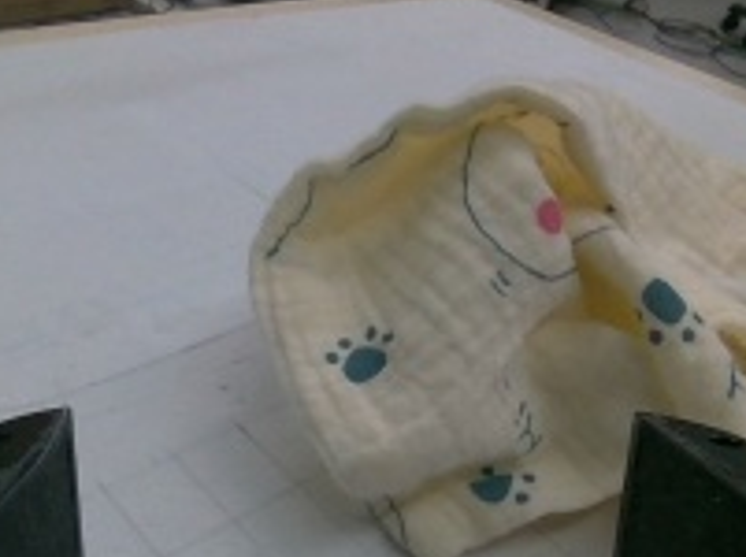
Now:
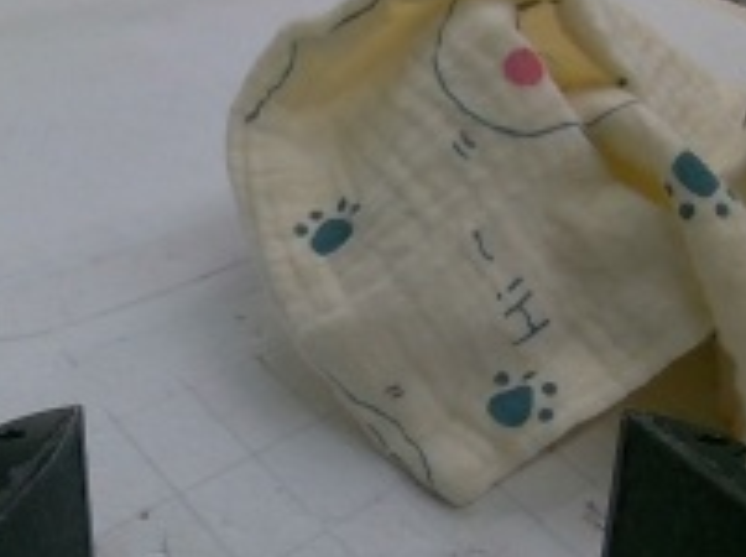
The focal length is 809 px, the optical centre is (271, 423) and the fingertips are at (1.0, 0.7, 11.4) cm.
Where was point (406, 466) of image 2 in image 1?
[383, 525]
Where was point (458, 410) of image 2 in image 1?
[440, 482]
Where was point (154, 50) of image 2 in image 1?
[152, 131]
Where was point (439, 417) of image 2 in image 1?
[421, 486]
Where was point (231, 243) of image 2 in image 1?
[217, 318]
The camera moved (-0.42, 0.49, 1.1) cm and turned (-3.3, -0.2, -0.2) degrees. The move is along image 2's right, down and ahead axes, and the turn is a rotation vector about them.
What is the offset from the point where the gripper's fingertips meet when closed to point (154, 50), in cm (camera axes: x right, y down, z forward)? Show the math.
In image 1: (152, 131)
Lens distortion: small, but the shift is too small to rely on once the turn is undone
Estimated depth: about 31.2 cm
Right of the camera = (x - centre x) * depth / focal length = (154 - 271) * 31.2 / 809 = -4.5 cm
Down from the camera = (y - centre y) * depth / focal length = (50 - 423) * 31.2 / 809 = -14.4 cm
Offset = (right, down, depth) - fingertips = (-4.5, -14.4, 31.2) - (1.0, 0.7, 11.4) = (-5.5, -15.1, 19.8) cm
Is that point where the fingertips would close? no
